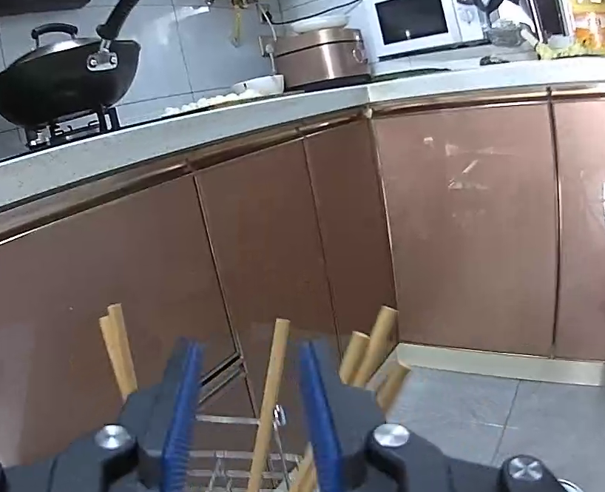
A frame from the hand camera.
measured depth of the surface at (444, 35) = 137cm
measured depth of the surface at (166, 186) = 59cm
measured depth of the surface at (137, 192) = 55cm
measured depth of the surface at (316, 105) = 88cm
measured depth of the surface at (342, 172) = 99cm
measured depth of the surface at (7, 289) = 41cm
